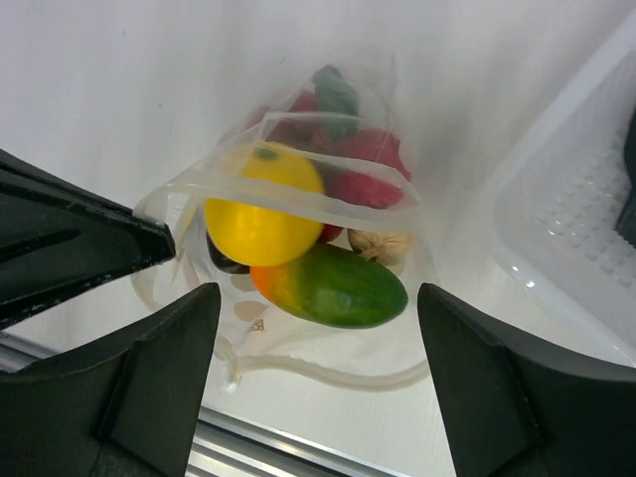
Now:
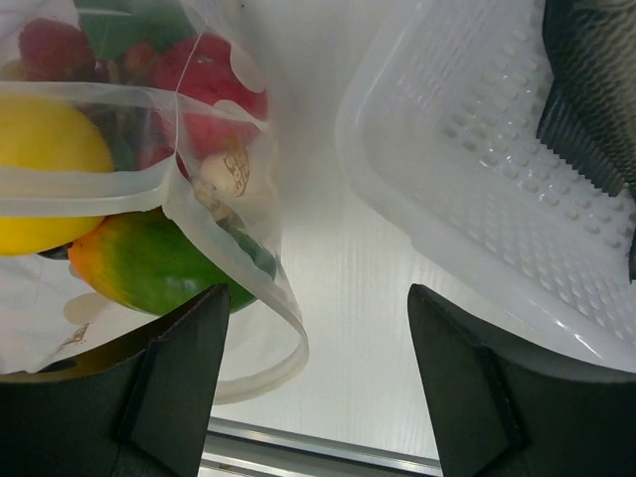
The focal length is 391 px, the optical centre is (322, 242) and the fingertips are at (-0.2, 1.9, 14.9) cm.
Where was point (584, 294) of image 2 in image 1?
out of view
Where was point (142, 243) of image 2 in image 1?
[324, 265]
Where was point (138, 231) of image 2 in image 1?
[318, 256]
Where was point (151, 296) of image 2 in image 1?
[323, 304]
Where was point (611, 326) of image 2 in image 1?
out of view
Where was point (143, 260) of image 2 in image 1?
[325, 276]
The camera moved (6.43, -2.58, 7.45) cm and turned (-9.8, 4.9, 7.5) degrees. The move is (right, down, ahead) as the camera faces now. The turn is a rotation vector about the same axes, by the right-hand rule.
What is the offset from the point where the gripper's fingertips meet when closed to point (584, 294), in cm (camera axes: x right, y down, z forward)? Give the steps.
Match in image 1: out of view, so can't triangulate
Depth ≈ 19.2 cm
Right of the camera ≈ 13.1 cm
Down from the camera ≈ 2.6 cm
From the fingertips = (right, down, depth) - fingertips = (13.1, 2.6, 19.2) - (-0.2, 1.9, 14.9) = (13.3, 0.7, 4.3) cm
Would the fingertips close on that exact spot? no
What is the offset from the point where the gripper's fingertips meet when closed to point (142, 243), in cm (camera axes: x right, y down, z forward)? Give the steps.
Match in image 1: (324, 265)
Lens distortion: small
Without the rotation = (324, 265) rotated by (9.8, -4.9, -7.5) degrees = (289, 200)
Disparity in x = 289 - 142 = 147 px
Pixels from centre = 289 - 322 = -33 px
Depth = (focal length × move right - pixels from centre × move ahead) / disparity = (391 × 6.43 - (-33) × 7.45) / 147 = (2514.13 - (-245.85)) / 147 = 2759.98 / 147 = 18.8 cm
Right of the camera = (x - centre x) × depth / focal length = (142 - 322) × 18.8 / 391 = -8.7 cm
Down from the camera = (y - centre y) × depth / focal length = (243 - 242) × 18.8 / 391 = 0.0 cm
From the fingertips = (right, down, depth) - fingertips = (-8.7, 0.0, 18.8) - (-0.2, 1.9, 14.9) = (-8.5, -1.9, 3.9) cm
Would the fingertips close on that exact spot? no
